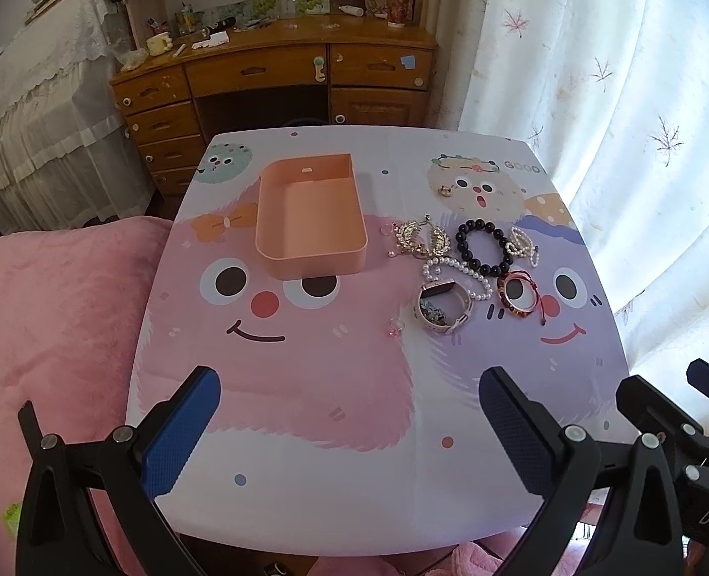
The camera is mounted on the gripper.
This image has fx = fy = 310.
Which one is deeper in the image, pixel [168, 85] or pixel [420, 285]?

Pixel [168, 85]

How far into the scene is pixel [276, 404], counting from the camera?

30.3cm

Distance from camera to pixel [333, 12]: does it exceed 39cm?

Yes

How far away does pixel [529, 420] sit from the point where this was shot?

7.6cm

please estimate depth for pixel [355, 431]

29.2cm

What's the distance between pixel [233, 454] and pixel [333, 12]?

156.5cm

Determine whether pixel [233, 454] is located at a distance greater than 19cm from the camera.

Yes

